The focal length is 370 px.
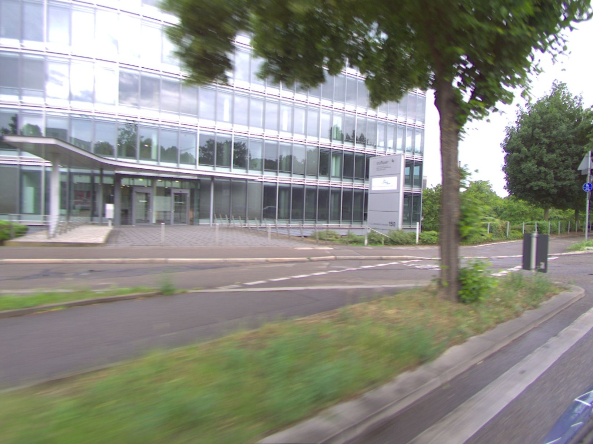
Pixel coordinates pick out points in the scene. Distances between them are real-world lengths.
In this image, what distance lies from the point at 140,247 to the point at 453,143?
12.4 metres

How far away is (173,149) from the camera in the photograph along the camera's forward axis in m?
32.1

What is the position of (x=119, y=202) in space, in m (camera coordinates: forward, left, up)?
(24.73, 11.99, 1.29)

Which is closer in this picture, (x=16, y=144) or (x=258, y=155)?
(x=16, y=144)

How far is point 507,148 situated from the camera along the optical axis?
32.2m

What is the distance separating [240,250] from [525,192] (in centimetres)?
2728

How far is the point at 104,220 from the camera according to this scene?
25.6 m

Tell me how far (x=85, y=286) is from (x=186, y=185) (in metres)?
23.8

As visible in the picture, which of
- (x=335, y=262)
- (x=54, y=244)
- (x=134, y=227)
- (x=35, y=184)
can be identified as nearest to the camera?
(x=335, y=262)

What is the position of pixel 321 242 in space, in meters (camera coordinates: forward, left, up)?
(16.99, -1.14, -0.90)

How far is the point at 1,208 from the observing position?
77.9 ft

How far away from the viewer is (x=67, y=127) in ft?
79.6

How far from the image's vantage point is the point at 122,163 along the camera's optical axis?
2162cm

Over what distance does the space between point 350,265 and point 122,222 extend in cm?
1941

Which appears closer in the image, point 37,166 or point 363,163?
point 37,166

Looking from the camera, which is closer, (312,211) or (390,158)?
(390,158)

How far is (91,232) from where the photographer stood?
17.9m

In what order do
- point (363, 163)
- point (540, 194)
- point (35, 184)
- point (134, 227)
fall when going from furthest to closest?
1. point (363, 163)
2. point (540, 194)
3. point (35, 184)
4. point (134, 227)

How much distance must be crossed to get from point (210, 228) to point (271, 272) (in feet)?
49.1

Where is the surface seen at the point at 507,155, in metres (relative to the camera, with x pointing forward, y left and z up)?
(32.48, -18.49, 5.62)

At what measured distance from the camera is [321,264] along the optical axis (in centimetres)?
1138

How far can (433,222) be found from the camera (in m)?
65.5

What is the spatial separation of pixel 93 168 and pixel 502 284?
25.8m
